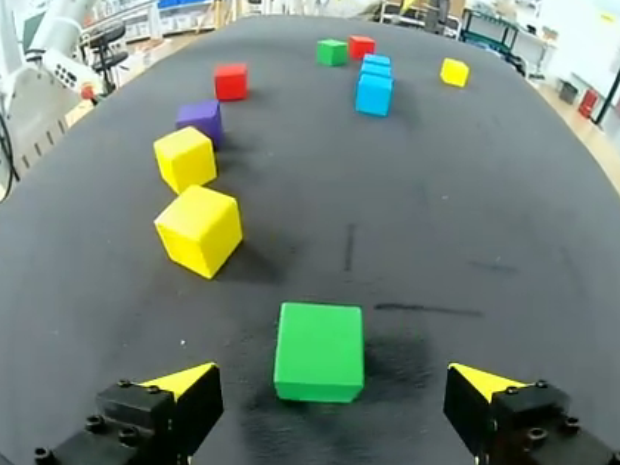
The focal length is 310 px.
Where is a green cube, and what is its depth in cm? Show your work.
Pixel: (321, 344)
Endpoints: (277, 350), (362, 356)
Apparent span = √((362 - 277)² + (356 - 350)²) = 85 px
True span ≈ 2.9 cm
Depth = focal length · true span / apparent span = 310 · 2.9 / 85 = 10.6 cm
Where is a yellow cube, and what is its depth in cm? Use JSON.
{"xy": [198, 226], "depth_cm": 12.8}
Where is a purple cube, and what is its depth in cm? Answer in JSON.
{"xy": [202, 115], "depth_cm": 19.0}
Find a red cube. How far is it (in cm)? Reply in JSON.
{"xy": [228, 77], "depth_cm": 24.7}
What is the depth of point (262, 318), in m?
0.14
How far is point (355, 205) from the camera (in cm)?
19.3
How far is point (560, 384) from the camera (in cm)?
13.1
